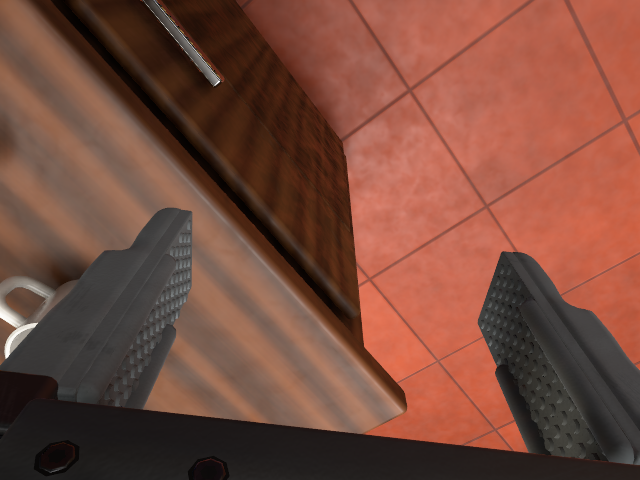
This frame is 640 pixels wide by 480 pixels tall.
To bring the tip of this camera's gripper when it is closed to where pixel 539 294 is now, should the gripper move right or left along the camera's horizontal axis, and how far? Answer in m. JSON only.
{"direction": "right", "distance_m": 0.051}

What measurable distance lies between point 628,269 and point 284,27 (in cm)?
126.8

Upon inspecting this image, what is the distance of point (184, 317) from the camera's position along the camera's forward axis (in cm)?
47.9

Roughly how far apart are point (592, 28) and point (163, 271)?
1.410 metres

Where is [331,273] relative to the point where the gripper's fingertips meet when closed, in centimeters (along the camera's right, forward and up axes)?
(0.7, 42.8, -3.1)

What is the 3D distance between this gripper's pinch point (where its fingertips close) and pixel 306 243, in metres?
0.415

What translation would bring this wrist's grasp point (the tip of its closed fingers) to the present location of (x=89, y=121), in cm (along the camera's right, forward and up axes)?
(-19.6, 23.9, 10.6)

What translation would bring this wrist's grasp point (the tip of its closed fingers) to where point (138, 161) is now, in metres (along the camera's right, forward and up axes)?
(-0.161, 0.254, 0.076)

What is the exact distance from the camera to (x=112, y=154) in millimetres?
405

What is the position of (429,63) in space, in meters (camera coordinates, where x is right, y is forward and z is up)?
(0.284, 1.247, 0.458)

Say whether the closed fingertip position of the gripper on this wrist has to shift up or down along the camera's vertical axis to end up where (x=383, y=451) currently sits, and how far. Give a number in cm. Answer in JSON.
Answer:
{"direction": "down", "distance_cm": 1.9}

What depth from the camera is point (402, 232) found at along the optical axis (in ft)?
4.815

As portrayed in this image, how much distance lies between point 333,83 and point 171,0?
0.641 metres

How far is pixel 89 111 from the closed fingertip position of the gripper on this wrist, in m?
0.326

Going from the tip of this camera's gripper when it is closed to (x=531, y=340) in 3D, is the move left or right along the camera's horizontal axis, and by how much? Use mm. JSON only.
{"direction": "right", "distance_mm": 47}

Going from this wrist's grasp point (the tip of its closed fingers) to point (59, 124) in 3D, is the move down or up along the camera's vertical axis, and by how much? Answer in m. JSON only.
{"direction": "up", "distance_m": 0.104}

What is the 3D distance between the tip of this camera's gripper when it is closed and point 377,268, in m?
1.387

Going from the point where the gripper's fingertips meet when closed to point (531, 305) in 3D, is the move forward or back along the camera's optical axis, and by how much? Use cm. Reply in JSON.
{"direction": "back", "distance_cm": 3.1}

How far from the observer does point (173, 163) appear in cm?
40.8

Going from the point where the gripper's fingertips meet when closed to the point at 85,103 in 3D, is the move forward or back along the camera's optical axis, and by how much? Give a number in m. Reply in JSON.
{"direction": "forward", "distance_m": 0.233}
